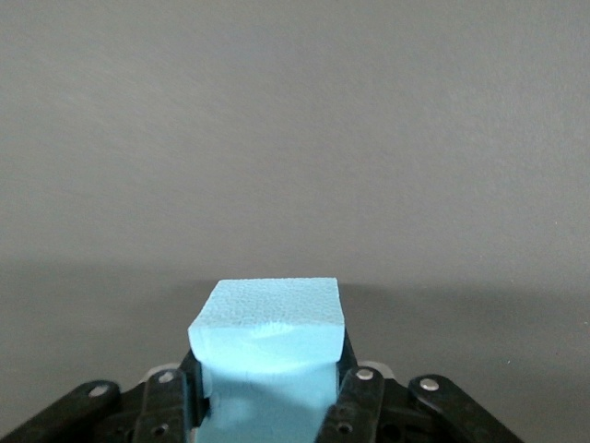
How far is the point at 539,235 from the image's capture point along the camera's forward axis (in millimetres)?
210

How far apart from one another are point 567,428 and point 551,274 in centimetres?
9.6

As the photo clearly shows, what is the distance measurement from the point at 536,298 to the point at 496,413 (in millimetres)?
75

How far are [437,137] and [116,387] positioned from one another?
0.646 ft

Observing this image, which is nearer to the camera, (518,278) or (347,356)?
(347,356)

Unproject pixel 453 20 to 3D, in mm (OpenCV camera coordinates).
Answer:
(89, -117, 203)

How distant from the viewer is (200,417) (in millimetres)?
127

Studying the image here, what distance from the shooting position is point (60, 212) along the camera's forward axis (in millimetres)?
211

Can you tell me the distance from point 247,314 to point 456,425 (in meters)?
0.08

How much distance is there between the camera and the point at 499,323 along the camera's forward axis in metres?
0.21

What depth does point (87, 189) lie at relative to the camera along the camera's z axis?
210mm

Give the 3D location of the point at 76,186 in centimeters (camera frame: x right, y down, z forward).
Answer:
(-13.1, -2.3, 21.0)

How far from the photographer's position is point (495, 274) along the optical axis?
0.21 metres

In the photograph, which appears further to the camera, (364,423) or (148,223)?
(148,223)

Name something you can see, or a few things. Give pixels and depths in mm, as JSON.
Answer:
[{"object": "blue block", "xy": [268, 327], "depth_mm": 126}]

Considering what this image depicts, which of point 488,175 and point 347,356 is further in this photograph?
point 488,175

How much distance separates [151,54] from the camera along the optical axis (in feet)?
0.67

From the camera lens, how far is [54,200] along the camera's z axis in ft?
0.69
